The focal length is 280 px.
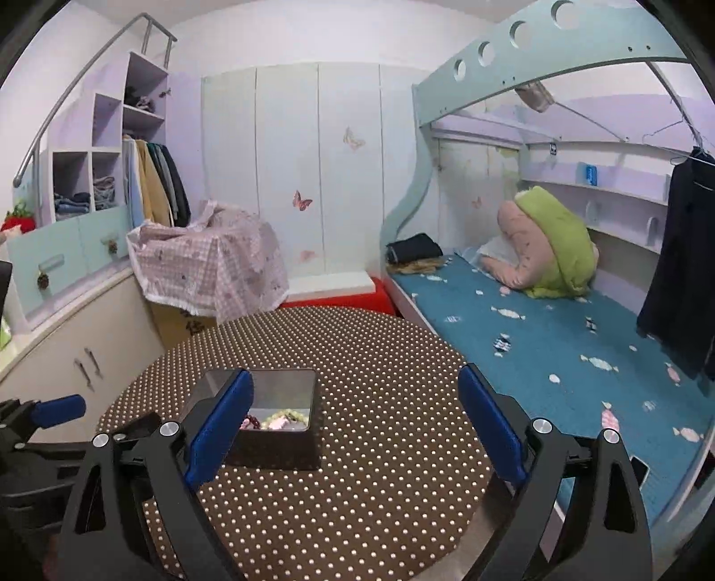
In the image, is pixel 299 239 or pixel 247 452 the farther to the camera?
pixel 299 239

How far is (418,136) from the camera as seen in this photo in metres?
1.549

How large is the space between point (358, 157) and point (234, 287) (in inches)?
44.51

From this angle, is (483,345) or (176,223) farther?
(176,223)

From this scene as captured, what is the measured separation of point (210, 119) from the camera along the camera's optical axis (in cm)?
133.1

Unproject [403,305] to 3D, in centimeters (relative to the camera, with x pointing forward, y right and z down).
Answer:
(146.0, 27.4, 4.2)

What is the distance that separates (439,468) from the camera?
0.235 meters

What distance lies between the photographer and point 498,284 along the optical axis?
1412mm

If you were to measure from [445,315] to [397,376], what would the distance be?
2.697 feet

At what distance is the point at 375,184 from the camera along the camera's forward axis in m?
1.678

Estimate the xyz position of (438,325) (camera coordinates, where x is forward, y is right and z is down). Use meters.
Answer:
(1.075, 0.347, 0.113)

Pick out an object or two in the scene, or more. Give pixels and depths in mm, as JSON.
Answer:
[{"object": "teal cover", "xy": [536, 339], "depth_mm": 887}, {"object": "tin", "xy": [278, 447], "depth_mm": 229}]

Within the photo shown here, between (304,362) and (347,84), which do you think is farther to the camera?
(347,84)

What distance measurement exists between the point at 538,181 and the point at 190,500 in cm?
220.0

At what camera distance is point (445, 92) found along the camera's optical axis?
3.520 feet

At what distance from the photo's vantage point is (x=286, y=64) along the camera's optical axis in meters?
1.266

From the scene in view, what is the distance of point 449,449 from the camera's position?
0.839ft

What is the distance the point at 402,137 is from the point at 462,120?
0.460 meters
